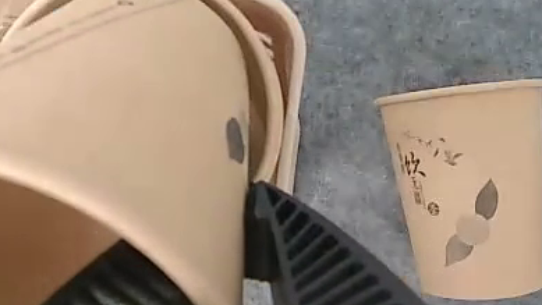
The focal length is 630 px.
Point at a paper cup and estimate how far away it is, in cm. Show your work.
Pixel: (466, 142)
Opposite edges: (459, 87), (479, 298)
Apparent size = √((479 − 459)² + (298 − 87)²) = 212 px
Actual size ≈ 8.5 cm
Depth = focal length × actual size / apparent size = 630 × 8.5 / 212 = 25.3 cm
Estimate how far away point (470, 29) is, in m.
0.328
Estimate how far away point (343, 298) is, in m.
0.098
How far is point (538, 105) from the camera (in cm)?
26.4
